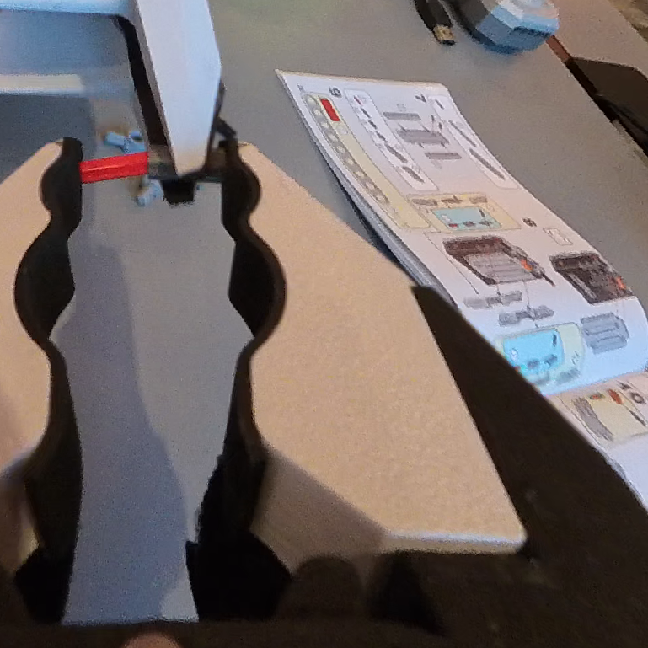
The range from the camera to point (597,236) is 42.0 centimeters.
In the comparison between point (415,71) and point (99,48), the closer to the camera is point (99,48).
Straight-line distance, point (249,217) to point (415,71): 33.7 centimeters.
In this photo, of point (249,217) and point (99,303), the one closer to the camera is point (249,217).
